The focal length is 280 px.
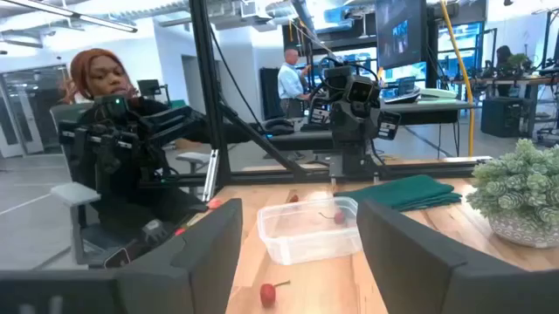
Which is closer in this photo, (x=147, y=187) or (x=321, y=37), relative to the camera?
(x=147, y=187)

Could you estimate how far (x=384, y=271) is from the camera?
0.09 meters

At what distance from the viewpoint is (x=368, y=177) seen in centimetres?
72.7

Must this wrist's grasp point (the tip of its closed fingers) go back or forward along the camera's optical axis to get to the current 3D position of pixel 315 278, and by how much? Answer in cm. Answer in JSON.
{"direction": "forward", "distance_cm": 28.1}

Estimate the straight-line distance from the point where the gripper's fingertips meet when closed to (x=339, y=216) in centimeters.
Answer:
45.1

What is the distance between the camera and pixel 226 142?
0.80 meters

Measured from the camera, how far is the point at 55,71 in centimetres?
479.8

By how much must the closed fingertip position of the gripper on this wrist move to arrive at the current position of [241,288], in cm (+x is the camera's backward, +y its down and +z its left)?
(-27.7, 15.8, 5.9)

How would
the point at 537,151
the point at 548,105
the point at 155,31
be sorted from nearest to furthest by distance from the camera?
the point at 537,151, the point at 548,105, the point at 155,31

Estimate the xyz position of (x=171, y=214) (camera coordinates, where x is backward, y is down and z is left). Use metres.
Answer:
(-0.728, 0.140, 0.272)

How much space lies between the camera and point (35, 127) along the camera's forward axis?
481.3 cm

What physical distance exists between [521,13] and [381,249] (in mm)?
5466

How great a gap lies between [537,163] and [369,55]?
4.59 meters

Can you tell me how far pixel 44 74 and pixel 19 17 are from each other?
93.7 centimetres

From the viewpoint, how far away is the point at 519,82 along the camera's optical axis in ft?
12.62

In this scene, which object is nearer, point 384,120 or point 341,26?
point 384,120

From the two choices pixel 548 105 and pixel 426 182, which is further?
pixel 548 105

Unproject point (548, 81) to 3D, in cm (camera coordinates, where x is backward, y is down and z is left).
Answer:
(-352.8, -98.6, -341.6)

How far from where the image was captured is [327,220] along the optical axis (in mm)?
544

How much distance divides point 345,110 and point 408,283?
0.52 meters

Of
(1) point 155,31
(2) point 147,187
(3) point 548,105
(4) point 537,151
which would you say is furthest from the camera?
(1) point 155,31

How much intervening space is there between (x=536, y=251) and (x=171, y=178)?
0.85 meters

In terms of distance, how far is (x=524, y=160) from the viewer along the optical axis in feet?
1.28

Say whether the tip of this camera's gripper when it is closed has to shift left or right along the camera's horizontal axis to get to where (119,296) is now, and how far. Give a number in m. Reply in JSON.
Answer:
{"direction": "left", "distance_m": 0.030}

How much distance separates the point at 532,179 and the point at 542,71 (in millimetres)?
4927

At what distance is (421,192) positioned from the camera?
59.3cm

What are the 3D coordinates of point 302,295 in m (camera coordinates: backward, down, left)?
(-0.362, 0.174, -0.033)
